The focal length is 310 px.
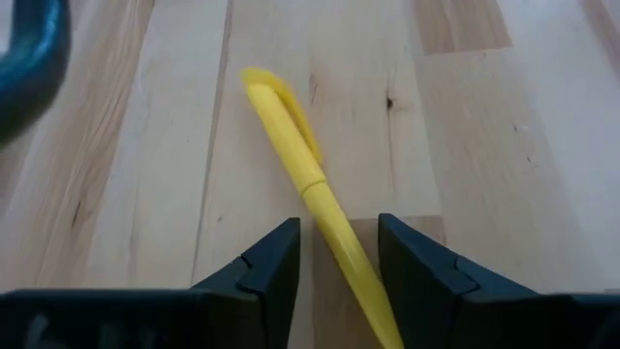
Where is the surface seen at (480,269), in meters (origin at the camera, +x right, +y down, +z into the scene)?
(0.036, 0.020, 0.067)

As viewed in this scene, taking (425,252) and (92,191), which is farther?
(92,191)

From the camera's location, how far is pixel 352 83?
0.356 feet

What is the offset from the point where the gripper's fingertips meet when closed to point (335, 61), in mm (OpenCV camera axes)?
(-2, -61, 3)

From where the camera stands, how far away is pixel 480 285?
2.38 inches

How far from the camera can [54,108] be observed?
0.403 ft

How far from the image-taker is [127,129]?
0.375ft

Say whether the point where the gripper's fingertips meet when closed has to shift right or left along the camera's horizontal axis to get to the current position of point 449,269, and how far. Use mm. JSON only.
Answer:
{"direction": "right", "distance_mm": 19}

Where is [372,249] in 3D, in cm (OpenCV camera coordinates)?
(1.7, 2.1, 9.0)

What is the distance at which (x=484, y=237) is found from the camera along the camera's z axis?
8.6 cm

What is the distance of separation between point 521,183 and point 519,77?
3.6cm

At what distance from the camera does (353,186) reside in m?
0.10

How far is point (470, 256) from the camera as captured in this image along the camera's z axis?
0.09 meters

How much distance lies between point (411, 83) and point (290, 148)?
4.7 centimetres

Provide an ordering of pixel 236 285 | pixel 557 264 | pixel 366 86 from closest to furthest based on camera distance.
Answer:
1. pixel 236 285
2. pixel 557 264
3. pixel 366 86

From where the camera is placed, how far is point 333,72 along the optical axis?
11.1 centimetres

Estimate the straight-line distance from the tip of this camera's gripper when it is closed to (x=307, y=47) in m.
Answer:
0.07

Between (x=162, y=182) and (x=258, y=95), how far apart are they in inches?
1.72

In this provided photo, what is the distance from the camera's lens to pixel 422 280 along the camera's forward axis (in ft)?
0.23

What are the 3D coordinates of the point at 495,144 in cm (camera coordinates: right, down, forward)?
(5.5, -1.0, 9.4)

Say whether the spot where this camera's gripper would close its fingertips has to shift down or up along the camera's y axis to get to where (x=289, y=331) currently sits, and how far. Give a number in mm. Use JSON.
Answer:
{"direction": "down", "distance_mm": 23}

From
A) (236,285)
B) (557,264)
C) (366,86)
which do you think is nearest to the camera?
(236,285)

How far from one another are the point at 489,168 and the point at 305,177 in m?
0.06

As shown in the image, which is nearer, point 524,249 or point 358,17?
point 524,249

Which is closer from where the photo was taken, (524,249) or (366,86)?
(524,249)

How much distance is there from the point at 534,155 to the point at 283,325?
0.281 feet
